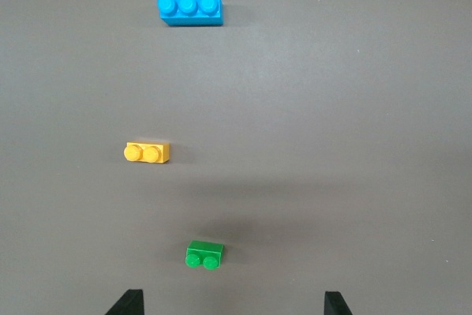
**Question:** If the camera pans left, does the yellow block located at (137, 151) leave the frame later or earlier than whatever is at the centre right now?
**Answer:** Later.

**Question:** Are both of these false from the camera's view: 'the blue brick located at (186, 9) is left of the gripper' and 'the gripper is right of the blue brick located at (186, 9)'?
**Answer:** No.

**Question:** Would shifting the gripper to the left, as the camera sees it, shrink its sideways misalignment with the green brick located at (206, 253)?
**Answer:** Yes.

